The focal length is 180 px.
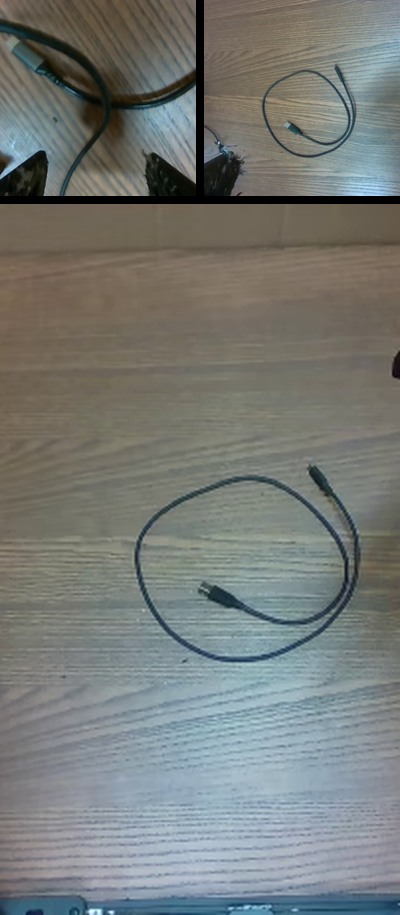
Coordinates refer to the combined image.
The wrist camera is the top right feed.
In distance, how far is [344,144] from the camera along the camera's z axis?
38.4cm

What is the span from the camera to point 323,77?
1.269 ft

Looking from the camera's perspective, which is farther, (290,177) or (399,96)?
(290,177)

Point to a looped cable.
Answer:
(353, 117)

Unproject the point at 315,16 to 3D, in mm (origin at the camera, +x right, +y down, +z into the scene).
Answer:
(29, -178, 381)

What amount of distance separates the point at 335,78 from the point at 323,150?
0.169 m

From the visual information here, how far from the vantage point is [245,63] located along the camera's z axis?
0.483 metres

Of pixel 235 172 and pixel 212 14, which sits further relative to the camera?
pixel 212 14

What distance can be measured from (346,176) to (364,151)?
0.078 metres

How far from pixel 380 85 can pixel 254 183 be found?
43.5 cm

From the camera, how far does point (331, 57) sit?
374 millimetres

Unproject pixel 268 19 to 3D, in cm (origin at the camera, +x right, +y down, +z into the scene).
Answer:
(-7.8, -18.6, 43.5)

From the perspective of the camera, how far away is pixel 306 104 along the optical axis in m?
0.415

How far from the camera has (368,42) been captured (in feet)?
1.101

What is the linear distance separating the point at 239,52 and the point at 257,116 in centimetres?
17.4

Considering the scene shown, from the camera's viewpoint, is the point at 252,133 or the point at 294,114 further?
the point at 252,133

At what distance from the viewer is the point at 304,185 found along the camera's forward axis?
44.6 cm

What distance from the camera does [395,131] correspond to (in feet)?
1.087
